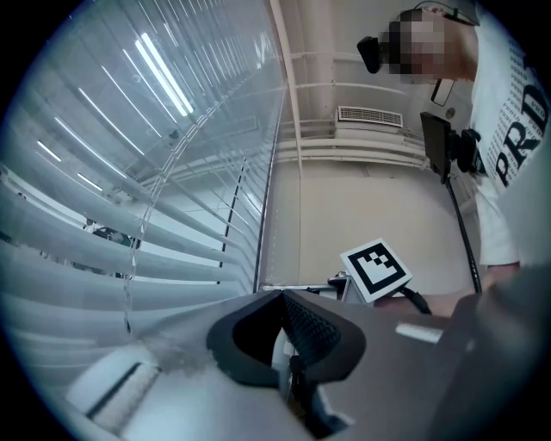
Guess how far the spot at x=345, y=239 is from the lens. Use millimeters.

1544 millimeters.

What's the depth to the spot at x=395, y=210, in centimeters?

156.4 centimeters.

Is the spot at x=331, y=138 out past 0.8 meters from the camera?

yes

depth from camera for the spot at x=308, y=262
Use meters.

Its depth is about 1.503 meters.

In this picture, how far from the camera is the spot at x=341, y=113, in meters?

Roughly 1.267 meters.

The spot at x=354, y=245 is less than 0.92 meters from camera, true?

no

